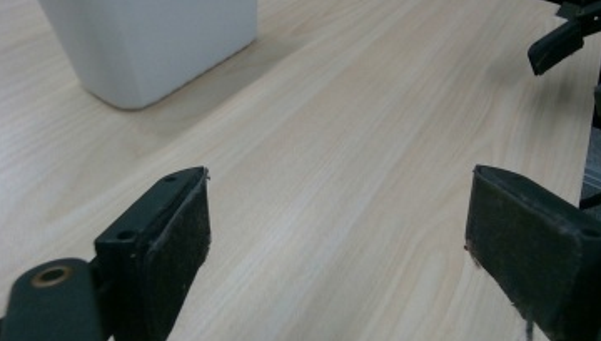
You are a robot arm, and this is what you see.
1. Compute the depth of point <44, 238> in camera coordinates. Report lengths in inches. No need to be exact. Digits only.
7
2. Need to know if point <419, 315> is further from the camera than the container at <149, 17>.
No
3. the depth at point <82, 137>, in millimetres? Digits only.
236
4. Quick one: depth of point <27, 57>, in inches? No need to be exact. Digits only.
11
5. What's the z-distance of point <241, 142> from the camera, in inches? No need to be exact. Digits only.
10
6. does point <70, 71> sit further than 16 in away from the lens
No
